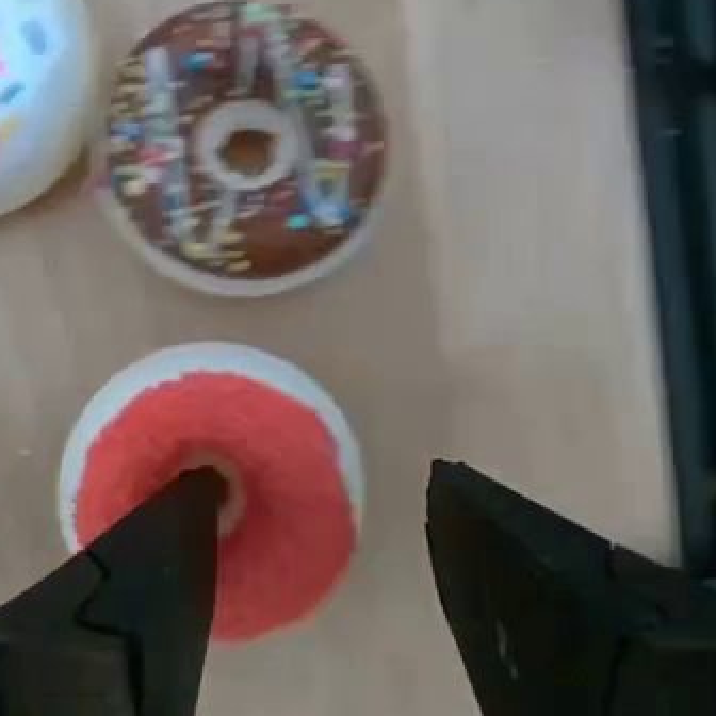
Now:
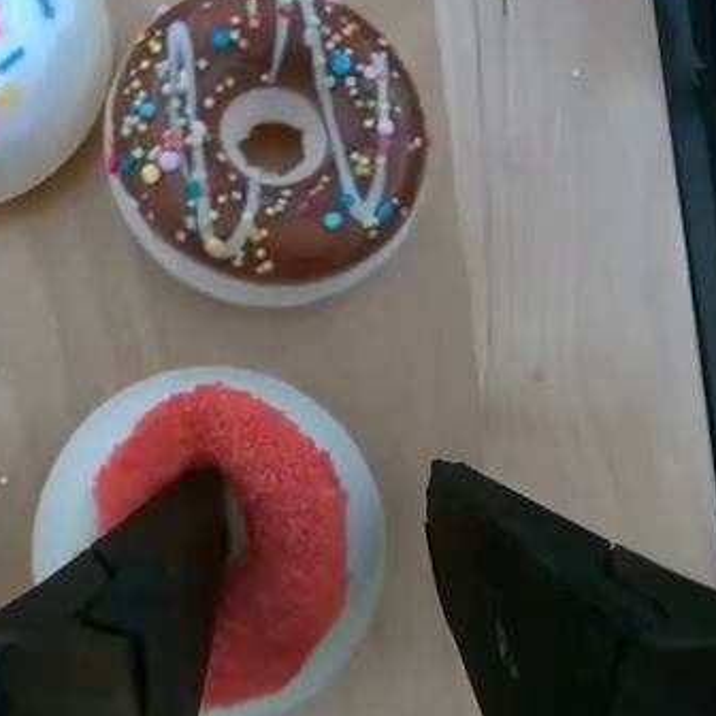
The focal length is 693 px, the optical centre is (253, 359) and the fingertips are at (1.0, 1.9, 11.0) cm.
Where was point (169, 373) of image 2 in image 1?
[166, 352]
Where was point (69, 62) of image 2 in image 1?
[60, 92]
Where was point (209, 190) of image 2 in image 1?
[188, 200]
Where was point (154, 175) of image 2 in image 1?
[138, 190]
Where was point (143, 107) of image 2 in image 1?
[129, 127]
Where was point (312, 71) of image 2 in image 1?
[277, 86]
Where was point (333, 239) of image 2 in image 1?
[300, 239]
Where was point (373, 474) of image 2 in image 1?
[355, 432]
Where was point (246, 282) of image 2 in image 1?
[226, 278]
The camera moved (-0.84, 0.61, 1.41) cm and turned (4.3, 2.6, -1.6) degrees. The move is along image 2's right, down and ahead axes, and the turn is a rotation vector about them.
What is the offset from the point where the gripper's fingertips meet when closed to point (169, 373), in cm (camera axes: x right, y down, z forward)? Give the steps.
In image 1: (166, 352)
Lens distortion: small
Without the rotation = (166, 352) rotated by (-4.3, -2.6, 1.6) degrees = (133, 401)
Parallax in x = 133 - 169 = -36 px
Pixels from centre = 133 - 253 = -120 px
Depth = (focal length * move right - pixels from centre * move ahead) / parallax = (693 * (-0.84) - (-120) * 1.41) / (-36) = (-582.12 - (-169.2)) / (-36) = -412.92 / (-36) = 11.5 cm
Right of the camera = (x - centre x) * depth / focal length = (169 - 253) * 11.5 / 693 = -1.4 cm
Down from the camera = (y - centre y) * depth / focal length = (373 - 359) * 11.5 / 693 = 0.2 cm
From the fingertips = (right, down, depth) - fingertips = (-1.4, 0.2, 11.5) - (1.0, 1.9, 11.0) = (-2.4, -1.7, 0.5) cm
Is that point where the fingertips would close? maybe
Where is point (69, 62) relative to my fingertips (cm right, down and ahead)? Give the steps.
In image 1: (60, 92)
Lens distortion: small
Without the rotation = (60, 92) rotated by (-4.3, -2.6, 1.6) degrees = (38, 141)
Parallax in y = 141 - 62 = 79 px
Pixels from centre = 141 - 359 = -218 px
Depth = (focal length * move down - pixels from centre * move ahead) / parallax = (693 * 0.61 - (-218) * 1.41) / 79 = (422.73 - (-307.38)) / 79 = 730.11 / 79 = 9.2 cm
Right of the camera = (x - centre x) * depth / focal length = (69 - 253) * 9.2 / 693 = -2.4 cm
Down from the camera = (y - centre y) * depth / focal length = (62 - 359) * 9.2 / 693 = -3.9 cm
From the fingertips = (right, down, depth) - fingertips = (-2.4, -3.9, 9.2) - (1.0, 1.9, 11.0) = (-3.4, -5.8, -1.8) cm
Is that point where the fingertips would close? no
